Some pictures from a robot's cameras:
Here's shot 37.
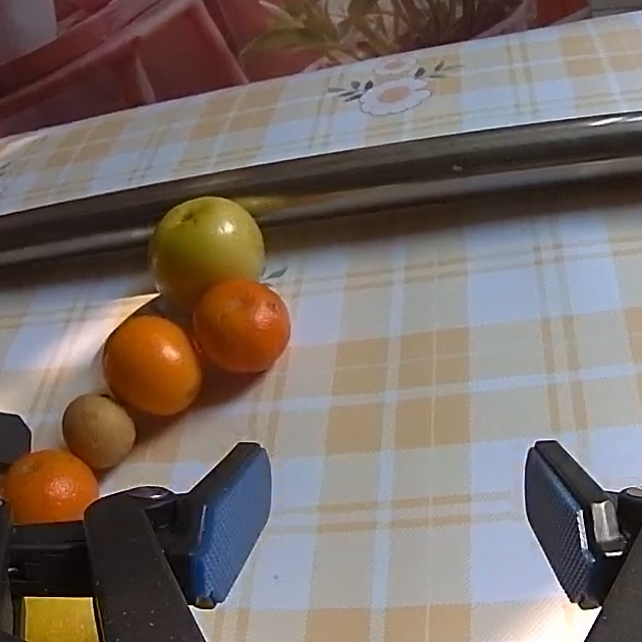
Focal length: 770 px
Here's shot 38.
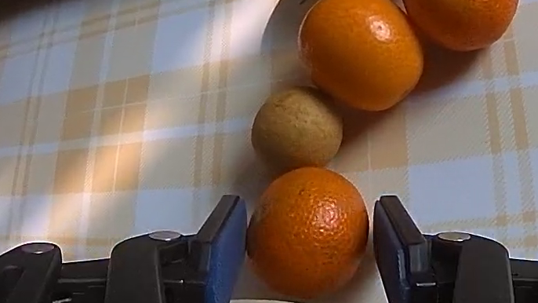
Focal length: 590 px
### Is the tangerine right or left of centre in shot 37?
left

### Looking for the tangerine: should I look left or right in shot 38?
right

